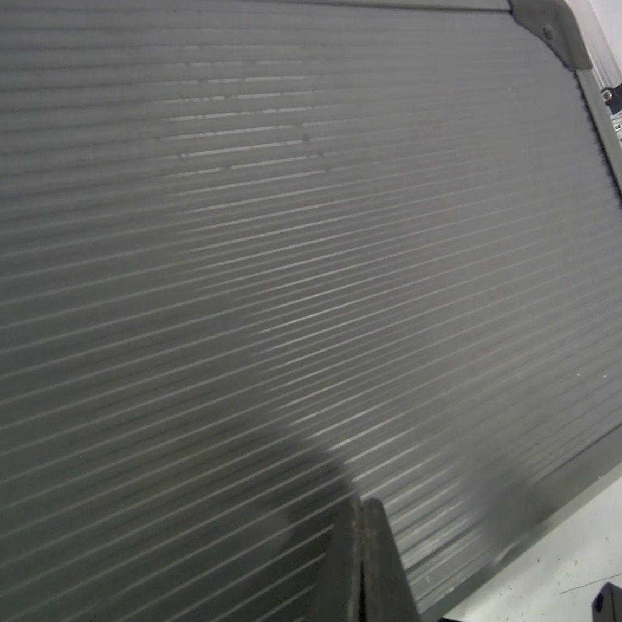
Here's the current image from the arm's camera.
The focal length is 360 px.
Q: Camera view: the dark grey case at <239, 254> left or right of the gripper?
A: left
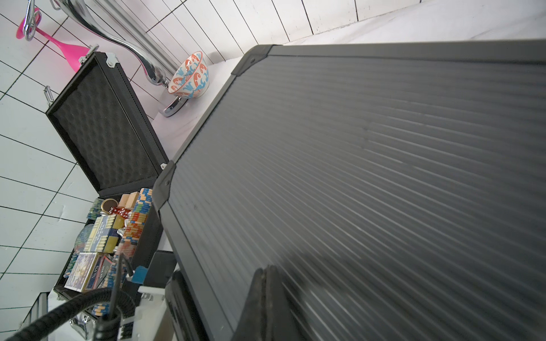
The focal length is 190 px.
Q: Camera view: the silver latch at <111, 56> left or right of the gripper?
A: left
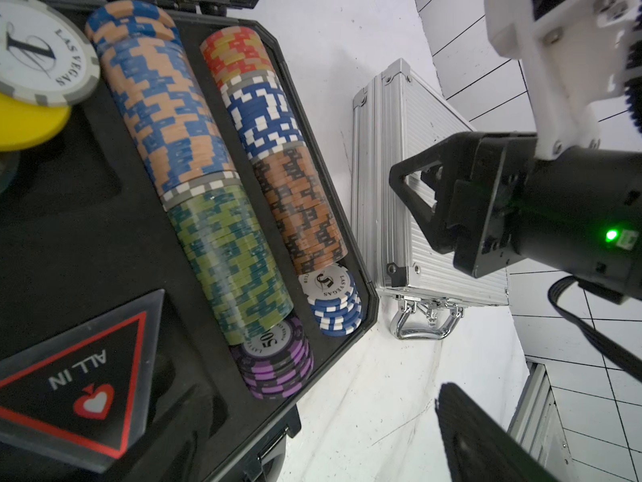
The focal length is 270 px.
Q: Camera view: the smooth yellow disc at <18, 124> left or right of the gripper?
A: left
